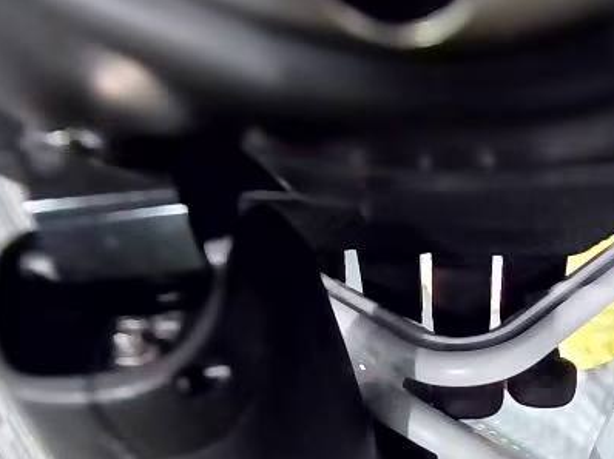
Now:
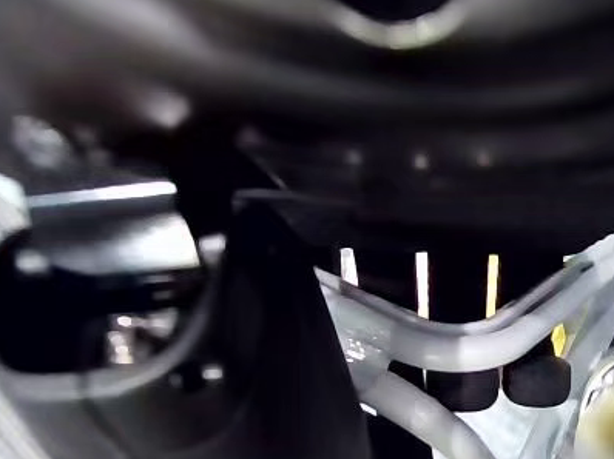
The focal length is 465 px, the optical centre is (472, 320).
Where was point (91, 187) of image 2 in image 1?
moved
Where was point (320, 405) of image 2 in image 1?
on the gripper
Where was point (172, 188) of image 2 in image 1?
moved
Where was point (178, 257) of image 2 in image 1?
moved
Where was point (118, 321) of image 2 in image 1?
moved
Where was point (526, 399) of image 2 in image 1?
on the gripper
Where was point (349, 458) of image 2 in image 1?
on the gripper
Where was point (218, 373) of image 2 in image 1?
on the gripper
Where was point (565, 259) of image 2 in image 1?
on the gripper
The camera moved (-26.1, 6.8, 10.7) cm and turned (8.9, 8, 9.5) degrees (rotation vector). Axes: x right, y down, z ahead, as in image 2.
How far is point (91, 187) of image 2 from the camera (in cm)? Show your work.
In image 1: it moved, so can't triangulate
Depth ≈ 4.7 cm
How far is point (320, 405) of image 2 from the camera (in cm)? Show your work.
In image 1: it moves with the camera, so can't triangulate
Depth ≈ 6.0 cm
